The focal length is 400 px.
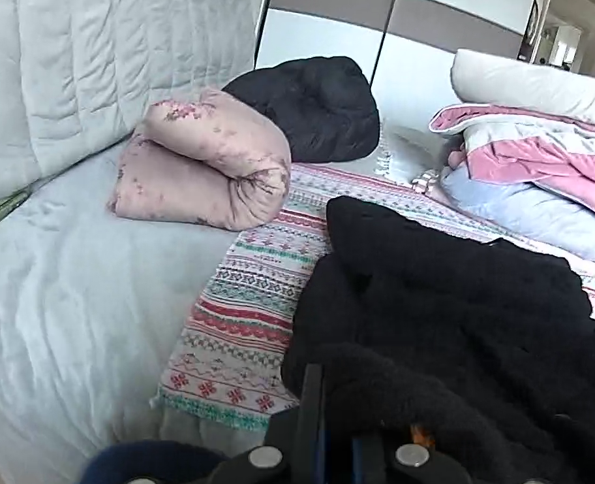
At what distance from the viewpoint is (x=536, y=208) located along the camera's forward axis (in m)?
0.796

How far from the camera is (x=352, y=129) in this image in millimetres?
1038

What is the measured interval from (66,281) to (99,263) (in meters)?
0.059

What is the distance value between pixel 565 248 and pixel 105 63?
3.533ft

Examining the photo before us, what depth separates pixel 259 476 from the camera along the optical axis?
67 mm

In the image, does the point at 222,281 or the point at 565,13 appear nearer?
the point at 222,281

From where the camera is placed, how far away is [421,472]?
6.4cm

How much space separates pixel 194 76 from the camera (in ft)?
3.736

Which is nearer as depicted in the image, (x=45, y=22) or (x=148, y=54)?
(x=45, y=22)

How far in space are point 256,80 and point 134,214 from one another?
0.660 metres

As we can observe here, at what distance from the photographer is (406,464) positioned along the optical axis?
6.7 centimetres

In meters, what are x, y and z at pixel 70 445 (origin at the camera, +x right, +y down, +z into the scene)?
(-0.225, 0.184, 0.306)

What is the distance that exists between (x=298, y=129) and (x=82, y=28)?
1.911ft

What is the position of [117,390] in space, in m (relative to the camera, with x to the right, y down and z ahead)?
(-0.183, 0.141, 0.353)

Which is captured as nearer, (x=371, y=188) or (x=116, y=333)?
(x=116, y=333)

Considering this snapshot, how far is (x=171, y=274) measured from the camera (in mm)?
518

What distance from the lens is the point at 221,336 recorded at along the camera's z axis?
1.412 feet

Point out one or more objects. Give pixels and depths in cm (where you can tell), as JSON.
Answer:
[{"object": "patterned blanket", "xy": [241, 322], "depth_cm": 45.5}, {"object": "rolled pink blanket", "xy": [201, 172], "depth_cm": 62.7}, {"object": "large black fleece garment", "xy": [488, 336]}, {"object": "grey headboard", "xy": [25, 48]}]
